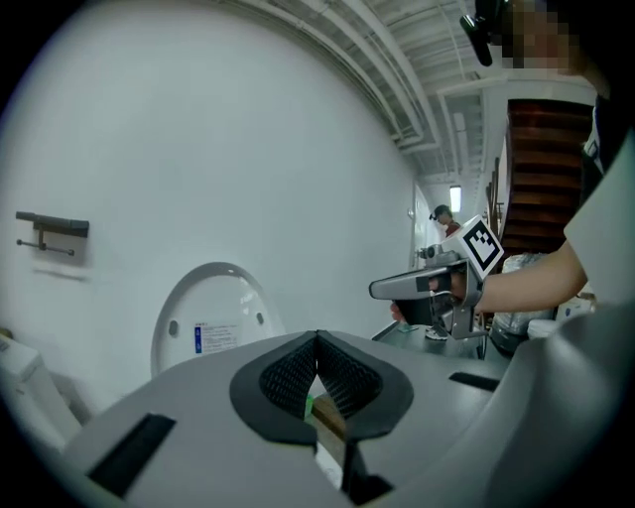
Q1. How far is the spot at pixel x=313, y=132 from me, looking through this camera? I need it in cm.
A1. 67.8 cm

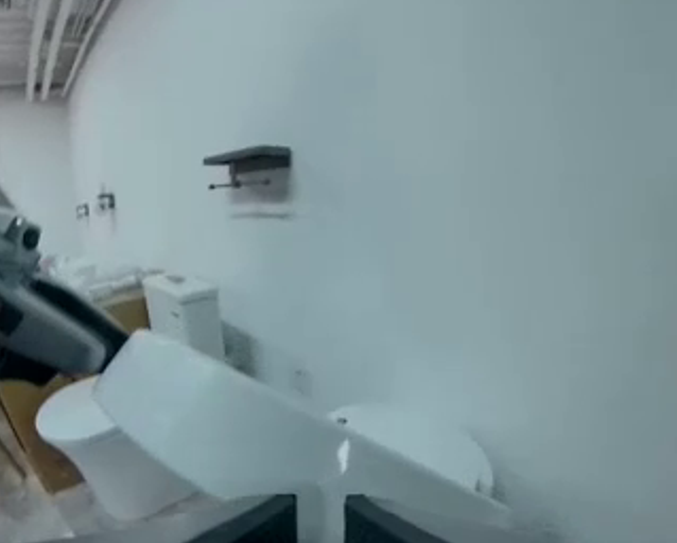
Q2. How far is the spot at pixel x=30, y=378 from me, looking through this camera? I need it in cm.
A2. 17.9 cm

